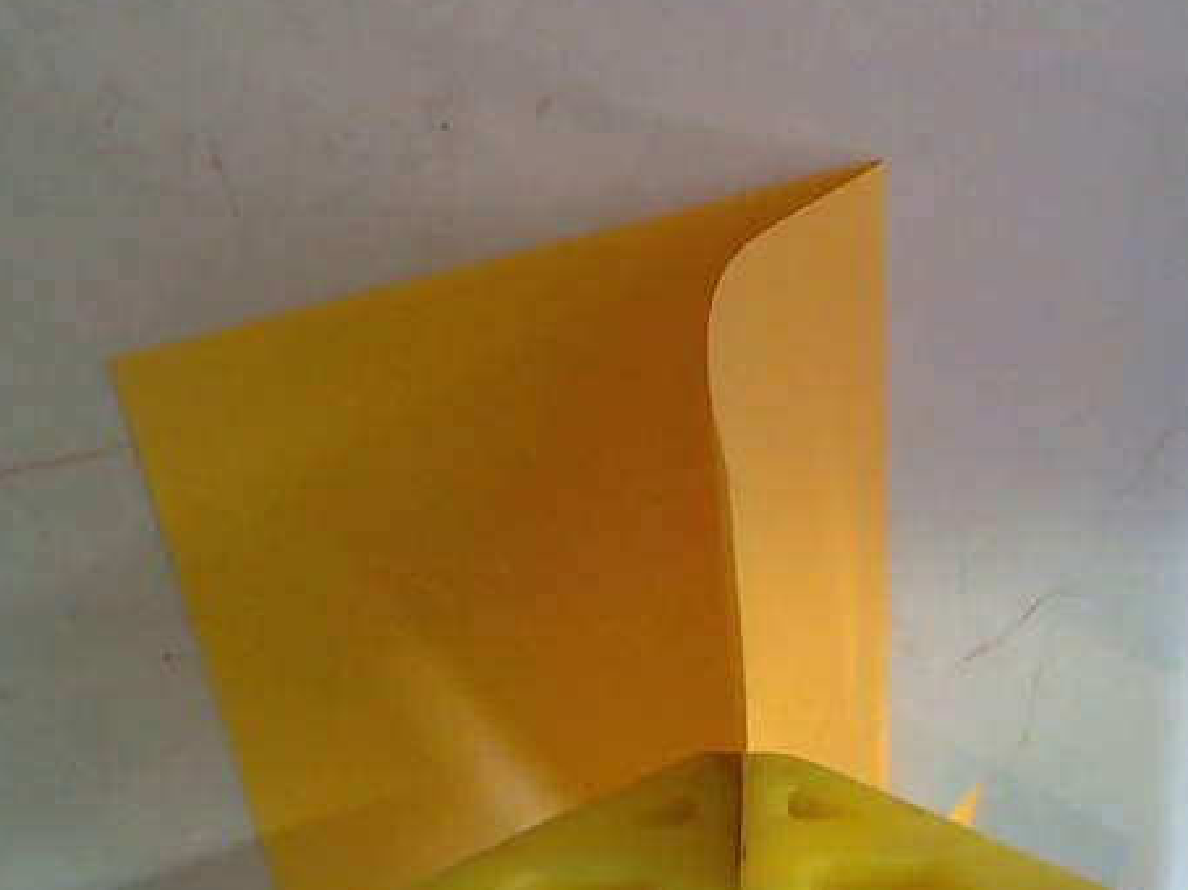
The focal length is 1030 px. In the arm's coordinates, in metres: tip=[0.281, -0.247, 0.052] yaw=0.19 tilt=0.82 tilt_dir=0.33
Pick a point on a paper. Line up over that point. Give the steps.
Paper: pixel (524, 524)
Spot straight below the gripper: (513, 663)
Error right in the image ≈ 0.003 m
Error up in the image ≈ 0.016 m
Image right, in the arm's axes = (cos(yaw), sin(yaw)) = (cos(0.19), sin(0.19)) = (0.982, 0.189)
Image up, in the arm's axes = (-sin(yaw), cos(yaw)) = (-0.189, 0.982)
Move = error right × image right + error up × image up = 0.003 × (0.982, 0.189) + 0.016 × (-0.189, 0.982) = (0.000, 0.016) m
New position = tip + move = (0.281, -0.247) + (0.000, 0.016) = (0.281, -0.231) m
Length of the move = √(0.000² + 0.016²) = 0.016 m
Already lined up (within 0.02 m)? 0.016 < 0.02, so yes
